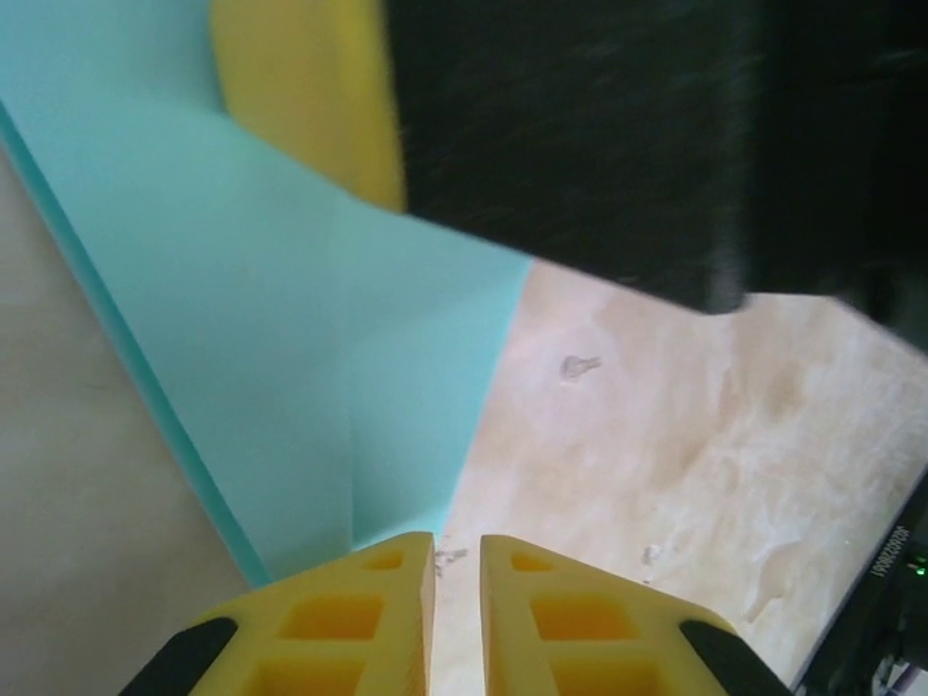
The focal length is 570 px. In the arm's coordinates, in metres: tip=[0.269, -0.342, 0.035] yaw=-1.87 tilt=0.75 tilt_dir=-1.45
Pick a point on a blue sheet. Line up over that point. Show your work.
Blue sheet: pixel (308, 337)
Where the gripper would land: (394, 520)
Offset right in the picture ≈ -0.015 m
Offset up in the picture ≈ 0.036 m
Picture right, in the arm's axes = (cos(yaw), sin(yaw)) = (cos(-1.87), sin(-1.87)) = (-0.295, -0.956)
Picture up, in the arm's axes = (-sin(yaw), cos(yaw)) = (0.956, -0.295)
Move = offset right × picture right + offset up × picture up = -0.015 × (-0.295, -0.956) + 0.036 × (0.956, -0.295) = (0.039, 0.004) m
Target = tip + move = (0.269, -0.342) + (0.039, 0.004) = (0.308, -0.338) m
Distance to move = √(0.039² + 0.004²) = 0.039 m
Lined up already (within 0.02 m)? 0.039 ≥ 0.02, so no
